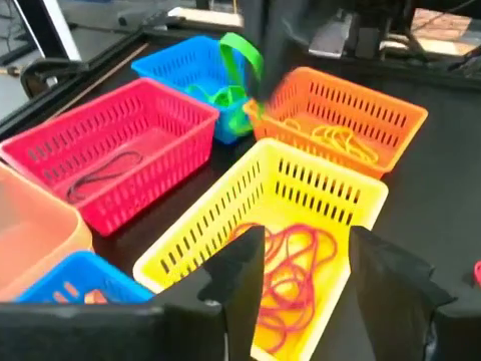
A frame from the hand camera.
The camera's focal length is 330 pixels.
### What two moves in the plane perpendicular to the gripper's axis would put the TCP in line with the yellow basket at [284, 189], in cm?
0.7 left, then 5.0 down

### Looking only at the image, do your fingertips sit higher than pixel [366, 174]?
Nope.

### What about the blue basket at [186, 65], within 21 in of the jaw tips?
Yep.

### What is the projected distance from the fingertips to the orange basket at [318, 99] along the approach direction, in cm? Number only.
29.6

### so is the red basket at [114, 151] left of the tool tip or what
Yep.

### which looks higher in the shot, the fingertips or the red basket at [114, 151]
The red basket at [114, 151].

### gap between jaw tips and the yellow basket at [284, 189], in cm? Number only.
18.8

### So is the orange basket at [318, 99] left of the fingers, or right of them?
right

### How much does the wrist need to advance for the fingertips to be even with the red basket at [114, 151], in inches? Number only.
9.3

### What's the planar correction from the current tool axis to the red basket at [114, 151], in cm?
18.6 left, then 2.9 down

